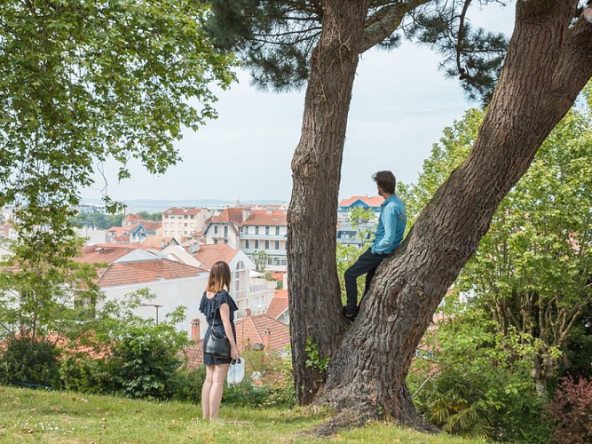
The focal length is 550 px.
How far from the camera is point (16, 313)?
9.93m

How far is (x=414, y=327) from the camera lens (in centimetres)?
503

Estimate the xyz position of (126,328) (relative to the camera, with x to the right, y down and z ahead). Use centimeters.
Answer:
(-273, 171, 886)

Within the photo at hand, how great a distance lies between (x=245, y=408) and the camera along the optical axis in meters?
7.13

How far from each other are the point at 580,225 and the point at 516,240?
5.66ft

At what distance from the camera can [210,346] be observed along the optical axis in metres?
4.87

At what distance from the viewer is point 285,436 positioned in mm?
4316

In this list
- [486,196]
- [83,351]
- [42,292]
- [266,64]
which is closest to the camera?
[486,196]

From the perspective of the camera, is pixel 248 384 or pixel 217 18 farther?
pixel 248 384

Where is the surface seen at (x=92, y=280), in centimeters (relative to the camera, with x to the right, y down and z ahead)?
(-408, 117, 1105)

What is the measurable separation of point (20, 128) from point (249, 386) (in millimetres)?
4789

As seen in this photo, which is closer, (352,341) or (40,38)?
(352,341)

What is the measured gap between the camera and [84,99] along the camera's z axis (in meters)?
7.52

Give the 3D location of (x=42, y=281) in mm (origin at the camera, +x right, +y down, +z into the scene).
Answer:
(-3709, 876, 8024)

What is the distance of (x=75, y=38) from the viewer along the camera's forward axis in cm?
761

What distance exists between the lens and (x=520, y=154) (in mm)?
4674

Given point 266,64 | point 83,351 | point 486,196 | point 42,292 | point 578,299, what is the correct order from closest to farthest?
point 486,196 → point 266,64 → point 42,292 → point 83,351 → point 578,299

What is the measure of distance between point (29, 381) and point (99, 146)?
13.8 ft

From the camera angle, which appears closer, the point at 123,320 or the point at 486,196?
the point at 486,196

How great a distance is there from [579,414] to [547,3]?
8.68 metres

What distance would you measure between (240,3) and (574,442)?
981 centimetres

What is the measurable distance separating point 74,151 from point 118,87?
112 centimetres

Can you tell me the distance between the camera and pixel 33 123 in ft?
20.3
